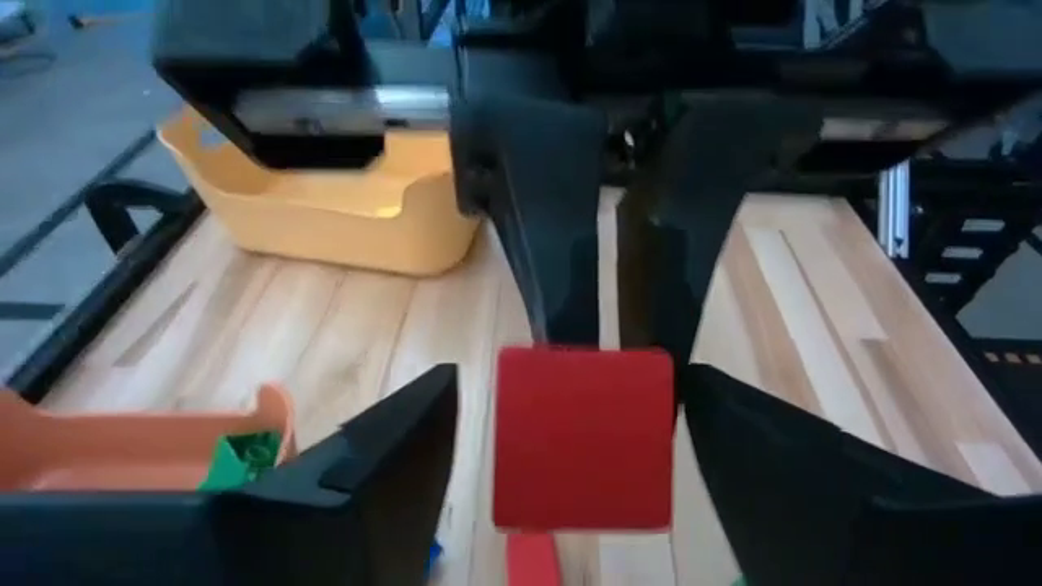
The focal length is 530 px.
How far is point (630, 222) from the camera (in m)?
0.14
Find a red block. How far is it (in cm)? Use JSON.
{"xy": [583, 399], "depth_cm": 8.9}
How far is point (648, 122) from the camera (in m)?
0.13
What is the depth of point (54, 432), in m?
0.32
